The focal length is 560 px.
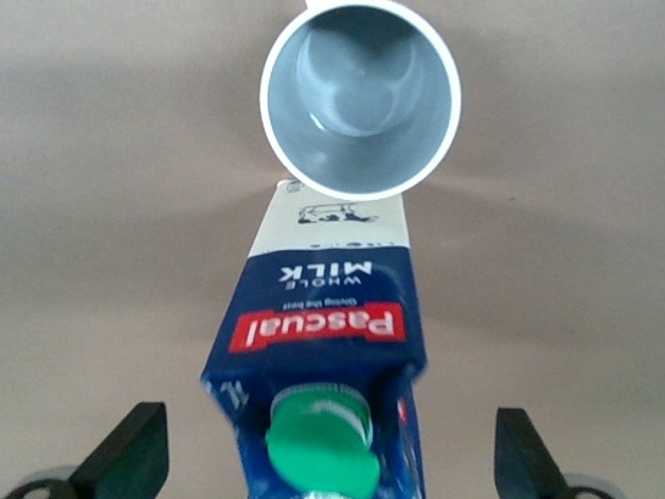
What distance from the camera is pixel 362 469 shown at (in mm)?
151

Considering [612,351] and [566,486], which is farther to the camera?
[612,351]

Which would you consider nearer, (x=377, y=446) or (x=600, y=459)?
(x=377, y=446)

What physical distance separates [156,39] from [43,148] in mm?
99

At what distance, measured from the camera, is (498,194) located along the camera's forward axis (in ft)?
1.101

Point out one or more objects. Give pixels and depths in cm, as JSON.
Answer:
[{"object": "milk", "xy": [320, 325], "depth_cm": 16.9}, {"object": "cup", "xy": [360, 92], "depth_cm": 31.2}]

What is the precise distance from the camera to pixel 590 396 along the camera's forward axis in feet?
1.302

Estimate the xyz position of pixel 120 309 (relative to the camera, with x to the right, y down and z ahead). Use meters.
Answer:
(-0.143, 0.040, 0.387)

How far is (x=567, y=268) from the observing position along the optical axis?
1.162ft

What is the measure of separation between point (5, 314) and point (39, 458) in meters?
0.130

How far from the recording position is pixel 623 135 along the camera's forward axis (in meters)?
0.315

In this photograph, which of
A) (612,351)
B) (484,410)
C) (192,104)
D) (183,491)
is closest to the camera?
(192,104)

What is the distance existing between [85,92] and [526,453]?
1.001 feet

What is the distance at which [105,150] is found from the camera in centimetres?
33.9

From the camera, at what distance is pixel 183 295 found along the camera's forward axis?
14.92 inches

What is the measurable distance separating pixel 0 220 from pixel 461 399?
331 millimetres

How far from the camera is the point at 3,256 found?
37.4 cm

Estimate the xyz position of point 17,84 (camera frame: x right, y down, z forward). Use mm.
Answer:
(-180, -95, 325)
